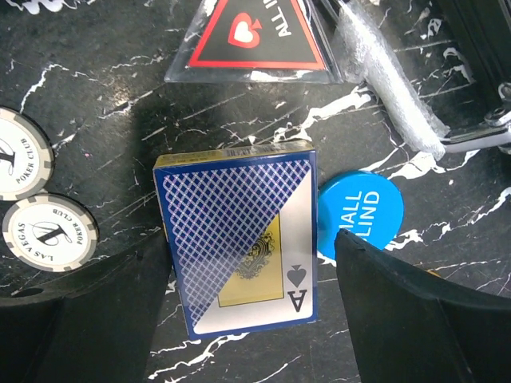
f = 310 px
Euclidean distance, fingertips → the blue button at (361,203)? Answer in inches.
2 in.

